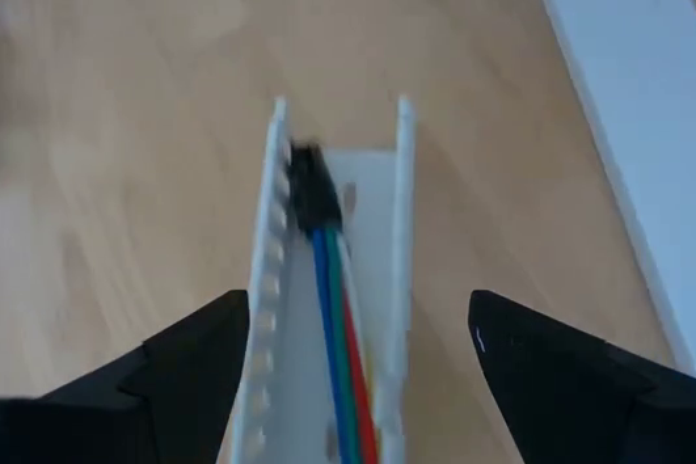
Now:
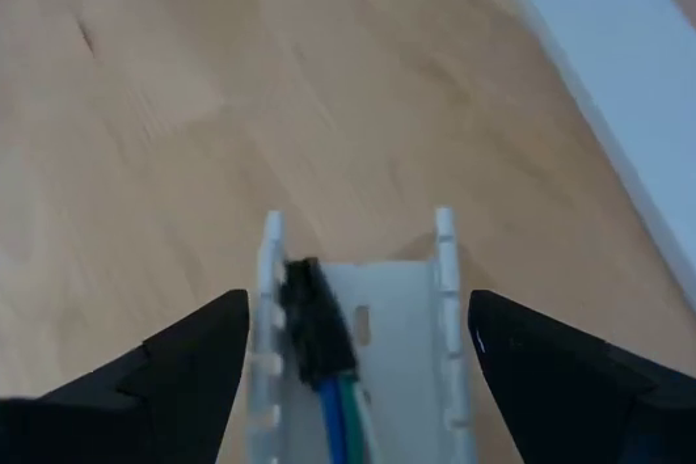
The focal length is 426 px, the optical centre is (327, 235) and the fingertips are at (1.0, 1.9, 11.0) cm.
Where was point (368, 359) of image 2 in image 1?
[352, 225]
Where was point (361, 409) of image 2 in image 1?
[343, 255]
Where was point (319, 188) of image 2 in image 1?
[318, 85]
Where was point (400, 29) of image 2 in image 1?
out of view
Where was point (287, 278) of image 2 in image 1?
[292, 156]
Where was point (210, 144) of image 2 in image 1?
[232, 51]
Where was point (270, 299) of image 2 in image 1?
[275, 165]
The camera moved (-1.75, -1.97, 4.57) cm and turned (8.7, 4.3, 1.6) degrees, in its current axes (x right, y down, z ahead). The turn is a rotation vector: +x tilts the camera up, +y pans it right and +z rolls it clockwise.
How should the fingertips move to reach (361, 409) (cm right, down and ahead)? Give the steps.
Same point in image 1: (343, 255)
Lens distortion: small
With the camera's turn undone = (343, 255) rotated by (-8.7, -4.3, -1.6) degrees = (312, 321)
Shift in y = 321 − 409 = -88 px
Pixels from centre = 321 − 235 = 86 px
Depth = (focal length × move down − pixels from centre × move ahead) / shift = (426 × (-1.97) − 86 × 4.57) / (-88) = (-839.22 − 393.02) / (-88) = -1232.24 / (-88) = 14.0 cm
Right of the camera = (x − centre x) × depth / focal length = (361 − 327) × 14.0 / 426 = 1.1 cm
Down from the camera = (y − centre y) × depth / focal length = (409 − 235) × 14.0 / 426 = 5.7 cm
Offset = (right, down, depth) − fingertips = (1.1, 5.7, 14.0) − (1.0, 1.9, 11.0) = (0.1, 3.8, 3.0) cm
Would the fingertips close on that exact spot? no
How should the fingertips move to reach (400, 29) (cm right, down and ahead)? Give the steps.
Same point in image 1: out of view, so can't triangulate
Depth ≈ 19.3 cm
Right of the camera = (x − centre x) × depth / focal length = (400 − 327) × 19.3 / 426 = 3.3 cm
Down from the camera = (y − centre y) × depth / focal length = (29 − 235) × 19.3 / 426 = -9.3 cm
Offset = (right, down, depth) − fingertips = (3.3, -9.3, 19.3) − (1.0, 1.9, 11.0) = (2.3, -11.2, 8.3) cm
Would the fingertips close on that exact spot? no
